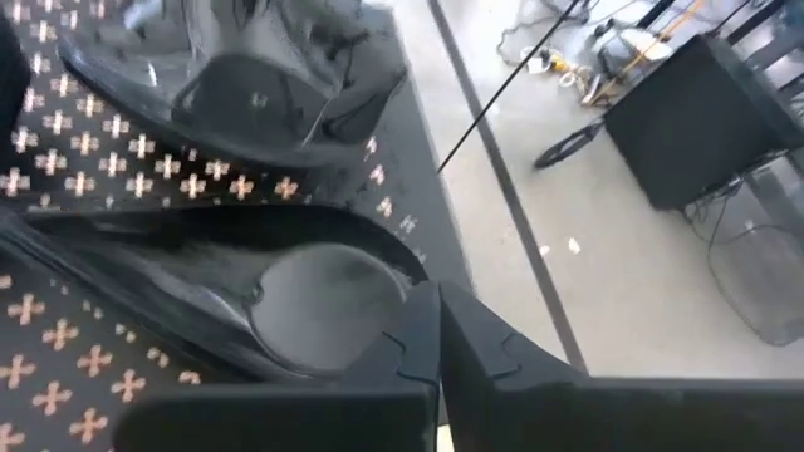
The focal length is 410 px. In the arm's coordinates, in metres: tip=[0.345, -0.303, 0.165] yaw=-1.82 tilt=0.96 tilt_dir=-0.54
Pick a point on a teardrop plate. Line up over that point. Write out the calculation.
Teardrop plate: at (315, 301)
Spot straight below the gripper: (383, 339)
Error right in the picture ~ -0.027 m
Error up in the picture ~ 0.008 m
Picture right, in the arm's axes = (cos(yaw), sin(yaw)) = (cos(-1.82), sin(-1.82)) = (-0.247, -0.969)
Picture up, in the arm's axes = (-sin(yaw), cos(yaw)) = (0.969, -0.247)
Move = error right * picture right + error up * picture up = -0.027 * (-0.247, -0.969) + 0.008 * (0.969, -0.247) = (0.014, 0.024) m
Target = tip + move = (0.345, -0.303) + (0.014, 0.024) = (0.359, -0.279) m
Length of the move = sqrt(0.014**2 + 0.024**2) = 0.028 m
Lined up before the move (within 0.02 m)? 0.028 >= 0.02, so no
